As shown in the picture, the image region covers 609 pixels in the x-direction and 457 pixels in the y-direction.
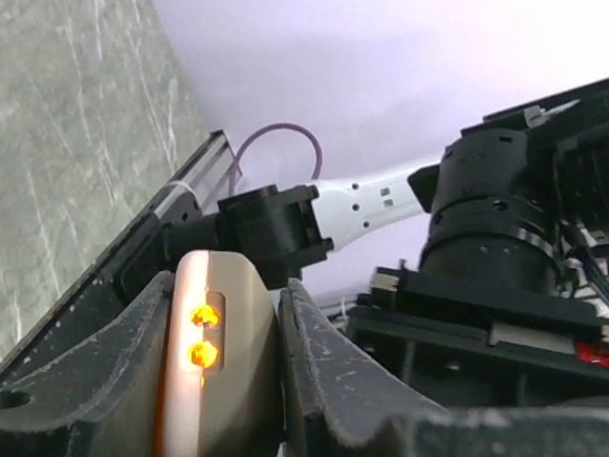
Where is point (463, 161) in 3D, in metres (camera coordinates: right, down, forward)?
(0.075, -0.032, 0.295)

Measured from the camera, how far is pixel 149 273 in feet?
1.739

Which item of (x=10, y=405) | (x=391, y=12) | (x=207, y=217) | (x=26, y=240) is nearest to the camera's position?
(x=10, y=405)

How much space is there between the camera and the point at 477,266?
9.64 inches

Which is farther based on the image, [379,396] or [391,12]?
[391,12]

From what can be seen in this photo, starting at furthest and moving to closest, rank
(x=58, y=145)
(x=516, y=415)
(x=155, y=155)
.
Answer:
(x=155, y=155), (x=58, y=145), (x=516, y=415)

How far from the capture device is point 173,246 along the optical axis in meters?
0.554

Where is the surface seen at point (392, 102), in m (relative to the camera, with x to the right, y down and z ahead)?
(0.109, -0.158, 0.776)

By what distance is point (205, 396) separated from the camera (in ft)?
0.343

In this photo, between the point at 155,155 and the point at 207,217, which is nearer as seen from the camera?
the point at 207,217

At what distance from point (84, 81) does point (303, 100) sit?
326 mm

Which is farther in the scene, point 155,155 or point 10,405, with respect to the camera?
point 155,155

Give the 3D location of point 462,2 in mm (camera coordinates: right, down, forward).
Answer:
(182, -263, 719)

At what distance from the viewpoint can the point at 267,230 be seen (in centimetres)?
51.3

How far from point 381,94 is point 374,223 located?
28.8cm

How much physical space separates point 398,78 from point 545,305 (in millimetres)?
583

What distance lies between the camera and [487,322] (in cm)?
22.5

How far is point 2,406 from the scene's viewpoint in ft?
0.236

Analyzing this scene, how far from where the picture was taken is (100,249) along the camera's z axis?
482 mm

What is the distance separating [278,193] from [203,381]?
0.410 metres

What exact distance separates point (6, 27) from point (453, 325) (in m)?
0.399

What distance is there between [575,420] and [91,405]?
5.6 centimetres

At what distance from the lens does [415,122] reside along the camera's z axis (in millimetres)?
783
